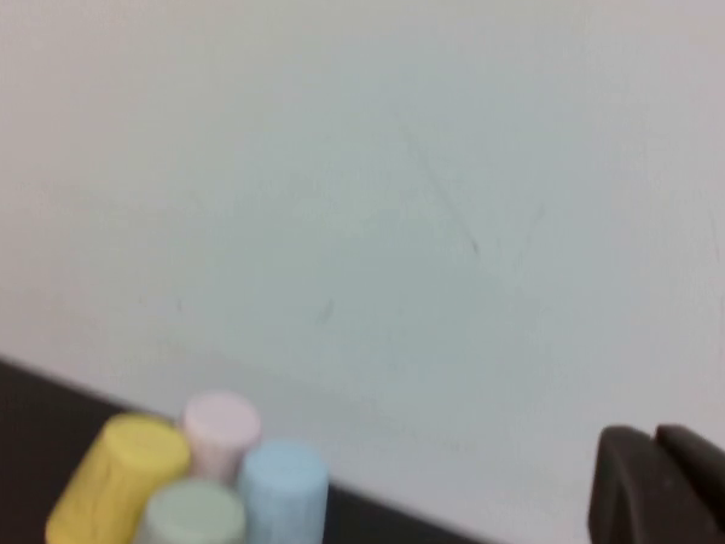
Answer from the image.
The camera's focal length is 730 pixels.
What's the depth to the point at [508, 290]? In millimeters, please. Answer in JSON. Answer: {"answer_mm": 586}
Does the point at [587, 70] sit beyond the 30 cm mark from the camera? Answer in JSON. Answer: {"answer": true}
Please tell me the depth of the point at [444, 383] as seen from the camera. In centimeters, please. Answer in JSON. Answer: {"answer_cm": 62.5}
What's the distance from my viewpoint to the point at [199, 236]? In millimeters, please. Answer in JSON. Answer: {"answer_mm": 643}
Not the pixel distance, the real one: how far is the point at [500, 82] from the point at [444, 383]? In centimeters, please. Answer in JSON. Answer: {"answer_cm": 25.1}
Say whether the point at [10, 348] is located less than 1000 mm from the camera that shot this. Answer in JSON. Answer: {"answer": true}
